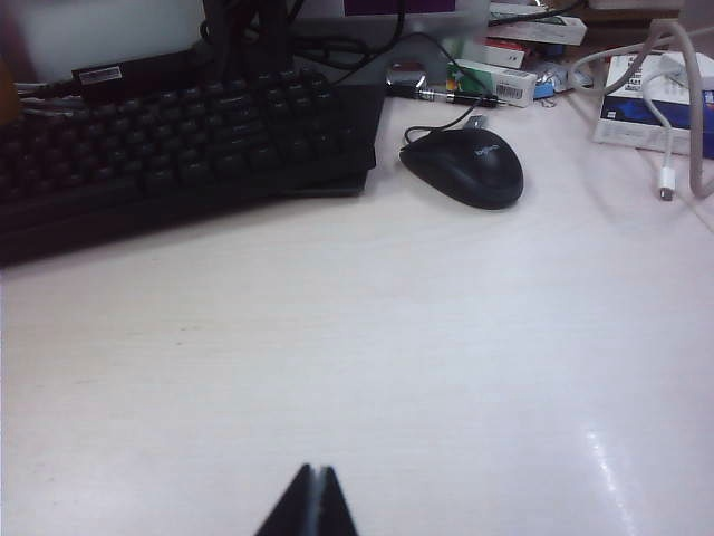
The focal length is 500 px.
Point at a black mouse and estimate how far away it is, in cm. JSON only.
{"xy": [470, 164], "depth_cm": 36.1}
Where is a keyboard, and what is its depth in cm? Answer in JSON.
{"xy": [109, 170], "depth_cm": 34.7}
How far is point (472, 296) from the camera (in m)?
0.299
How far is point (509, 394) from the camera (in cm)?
24.5
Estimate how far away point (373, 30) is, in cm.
51.1
